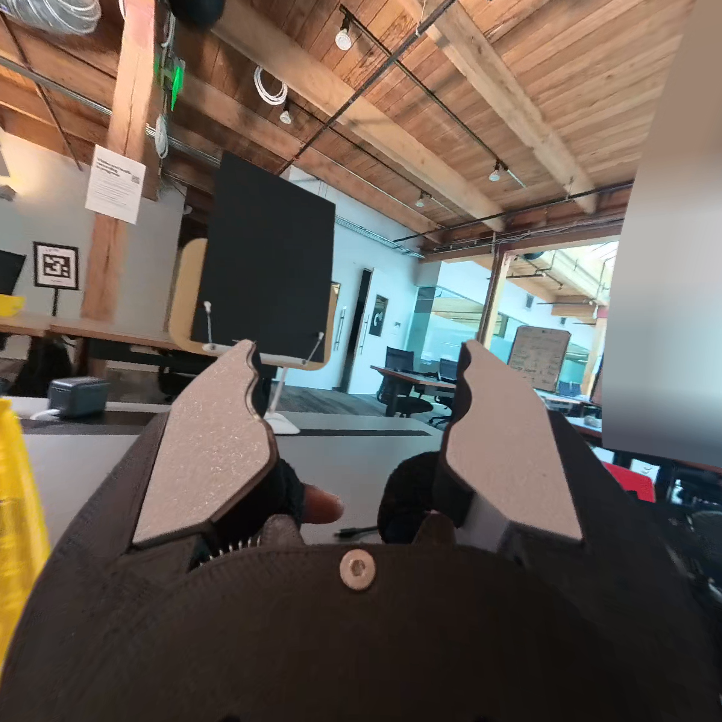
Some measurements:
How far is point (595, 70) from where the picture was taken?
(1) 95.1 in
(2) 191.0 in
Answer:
(1)
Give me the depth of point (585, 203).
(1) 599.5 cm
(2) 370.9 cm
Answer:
(2)
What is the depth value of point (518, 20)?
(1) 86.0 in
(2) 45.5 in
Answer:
(1)
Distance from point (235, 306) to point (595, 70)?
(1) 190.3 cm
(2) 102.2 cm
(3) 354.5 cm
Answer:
(3)
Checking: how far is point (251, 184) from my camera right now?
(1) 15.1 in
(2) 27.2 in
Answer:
(2)
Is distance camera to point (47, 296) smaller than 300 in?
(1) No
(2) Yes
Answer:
(2)
